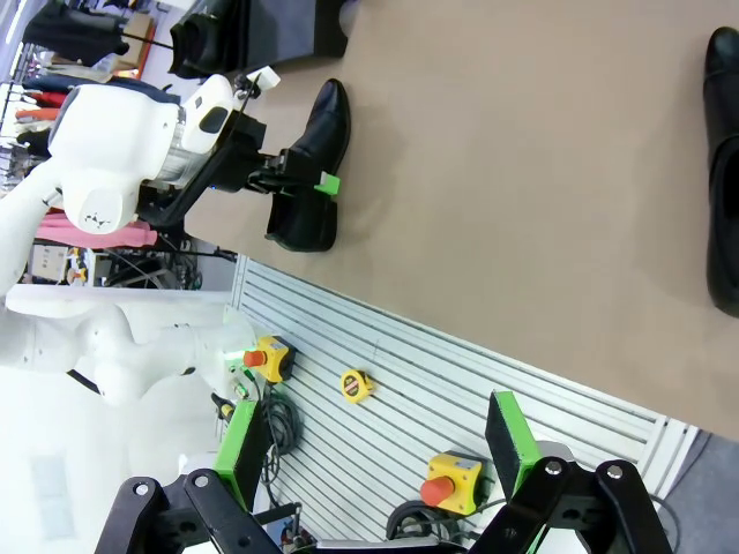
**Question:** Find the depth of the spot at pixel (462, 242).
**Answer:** 18.9 in

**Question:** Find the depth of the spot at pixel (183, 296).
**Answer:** 81.4 in

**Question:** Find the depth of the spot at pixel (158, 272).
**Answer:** 130.7 in

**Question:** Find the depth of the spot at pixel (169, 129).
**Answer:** 14.9 in

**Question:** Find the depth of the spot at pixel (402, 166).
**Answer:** 21.3 in

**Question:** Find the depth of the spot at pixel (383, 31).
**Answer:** 22.3 in

